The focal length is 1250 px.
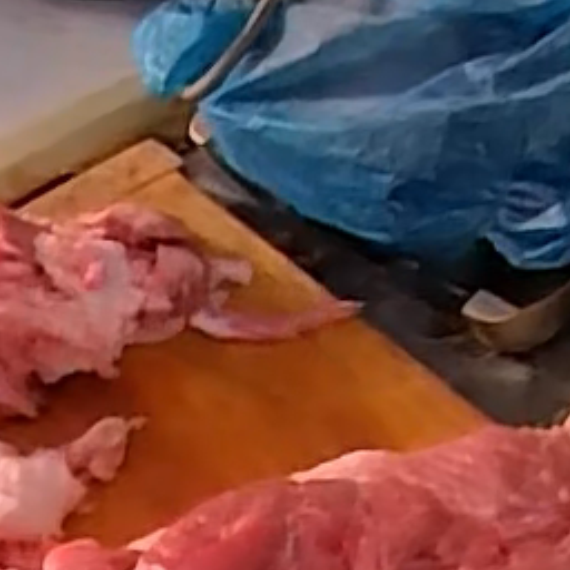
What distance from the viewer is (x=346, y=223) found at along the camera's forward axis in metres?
0.539

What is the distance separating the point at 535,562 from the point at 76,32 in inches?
17.85

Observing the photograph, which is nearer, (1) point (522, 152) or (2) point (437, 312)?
(1) point (522, 152)

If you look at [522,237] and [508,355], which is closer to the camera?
[522,237]

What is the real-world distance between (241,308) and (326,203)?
0.058m

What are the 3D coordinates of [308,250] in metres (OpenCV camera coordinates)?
(0.012, -0.017, 0.614)

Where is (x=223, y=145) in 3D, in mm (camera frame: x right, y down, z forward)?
(-30, -67, 602)

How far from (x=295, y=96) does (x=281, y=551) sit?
24.9cm

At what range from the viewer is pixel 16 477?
465 millimetres

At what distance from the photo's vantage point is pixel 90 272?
500 millimetres

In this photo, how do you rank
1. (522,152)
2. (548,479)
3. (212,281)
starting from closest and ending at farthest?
(548,479) < (522,152) < (212,281)

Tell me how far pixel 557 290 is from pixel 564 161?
0.207 ft

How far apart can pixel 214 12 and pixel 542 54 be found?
0.181 m

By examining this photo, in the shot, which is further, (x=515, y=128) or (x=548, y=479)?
(x=515, y=128)

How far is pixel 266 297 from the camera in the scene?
1.784 feet

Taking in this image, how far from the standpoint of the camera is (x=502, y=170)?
49.9cm

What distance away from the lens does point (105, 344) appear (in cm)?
50.7

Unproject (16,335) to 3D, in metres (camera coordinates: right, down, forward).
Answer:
(-0.103, 0.019, 0.490)

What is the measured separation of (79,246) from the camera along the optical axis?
0.511 m

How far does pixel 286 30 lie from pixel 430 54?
0.074 m

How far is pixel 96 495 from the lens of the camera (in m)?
0.482

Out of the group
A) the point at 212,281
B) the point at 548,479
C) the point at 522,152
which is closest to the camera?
the point at 548,479

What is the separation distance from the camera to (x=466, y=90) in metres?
0.523
